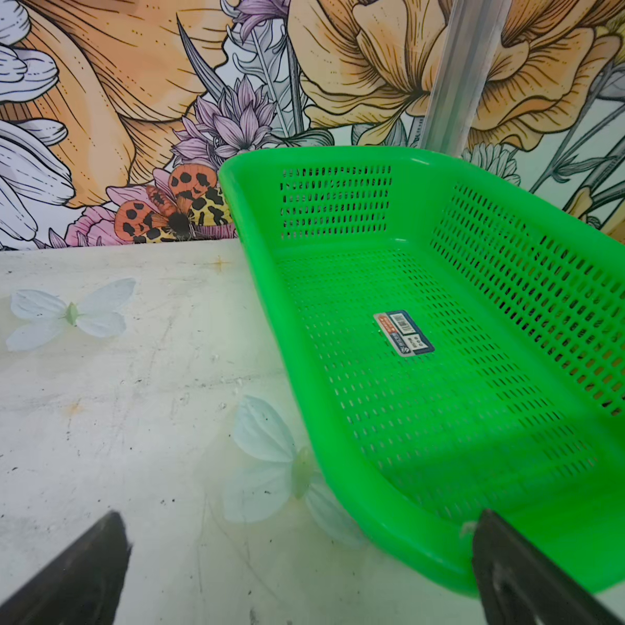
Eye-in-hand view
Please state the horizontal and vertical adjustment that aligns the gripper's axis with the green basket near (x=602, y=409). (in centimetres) 22.0 cm right, 7.2 cm down
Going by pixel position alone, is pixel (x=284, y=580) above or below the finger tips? below
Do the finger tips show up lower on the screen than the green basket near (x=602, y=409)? yes
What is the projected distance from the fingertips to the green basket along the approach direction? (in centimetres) 13.6 cm
